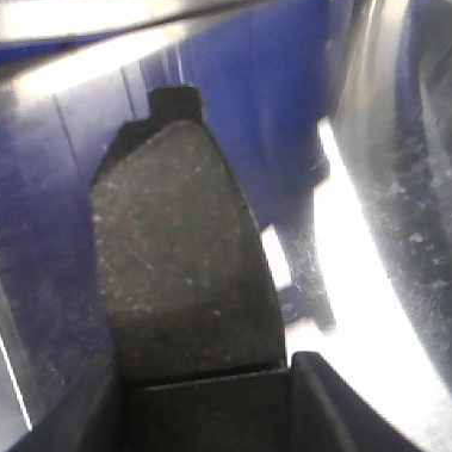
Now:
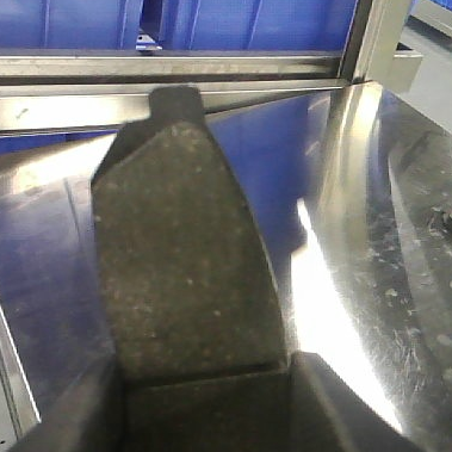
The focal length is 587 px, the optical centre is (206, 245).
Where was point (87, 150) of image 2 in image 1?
[73, 64]
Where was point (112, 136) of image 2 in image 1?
[99, 47]
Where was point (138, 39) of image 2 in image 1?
out of view
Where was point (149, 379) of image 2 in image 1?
moved
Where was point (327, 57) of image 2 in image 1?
out of view
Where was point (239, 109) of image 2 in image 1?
[246, 7]
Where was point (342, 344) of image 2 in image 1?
[358, 301]
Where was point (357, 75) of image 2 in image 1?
out of view
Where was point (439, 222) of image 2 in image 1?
out of view
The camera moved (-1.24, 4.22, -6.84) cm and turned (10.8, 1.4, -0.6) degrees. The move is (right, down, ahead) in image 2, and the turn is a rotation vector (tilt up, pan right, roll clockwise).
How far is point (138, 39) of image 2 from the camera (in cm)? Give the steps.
In image 1: out of view, so can't triangulate
Depth by eye ≈ 81.0 cm
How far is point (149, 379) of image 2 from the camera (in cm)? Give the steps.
In image 1: it moved, so can't triangulate
Depth by eye ≈ 12.0 cm
